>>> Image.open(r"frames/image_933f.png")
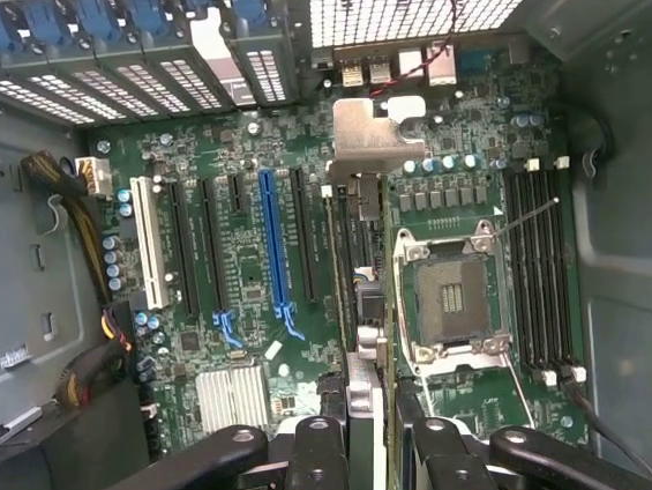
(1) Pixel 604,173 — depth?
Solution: 10.9 inches
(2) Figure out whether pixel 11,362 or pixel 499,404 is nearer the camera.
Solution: pixel 11,362
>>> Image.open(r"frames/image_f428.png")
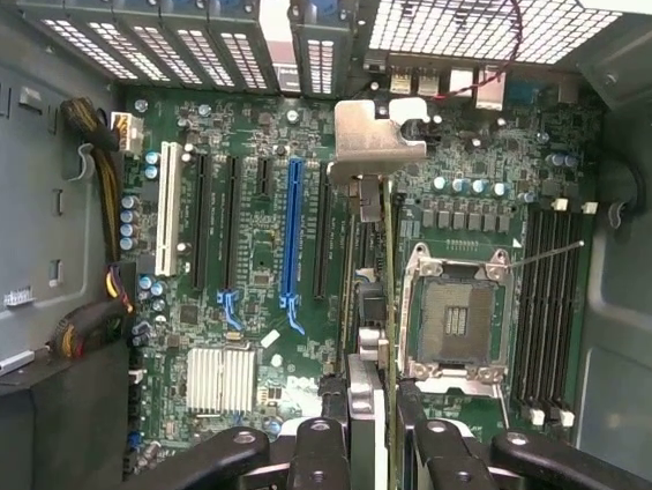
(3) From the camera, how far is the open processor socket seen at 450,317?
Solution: 12.1 inches
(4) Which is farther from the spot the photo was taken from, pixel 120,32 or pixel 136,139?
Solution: pixel 136,139
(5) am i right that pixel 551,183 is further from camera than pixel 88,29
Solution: yes
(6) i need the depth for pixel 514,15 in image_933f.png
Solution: 9.9 inches
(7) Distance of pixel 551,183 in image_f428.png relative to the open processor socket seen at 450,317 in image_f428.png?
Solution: 4.5 inches
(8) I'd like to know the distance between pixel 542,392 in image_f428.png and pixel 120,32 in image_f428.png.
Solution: 13.1 inches
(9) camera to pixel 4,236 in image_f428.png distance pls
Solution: 8.3 inches
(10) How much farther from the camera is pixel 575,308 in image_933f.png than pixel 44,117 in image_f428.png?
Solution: 3.1 inches
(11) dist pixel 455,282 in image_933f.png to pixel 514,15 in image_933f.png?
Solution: 6.5 inches
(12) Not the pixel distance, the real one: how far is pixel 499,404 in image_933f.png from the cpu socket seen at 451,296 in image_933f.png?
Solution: 3.3 inches
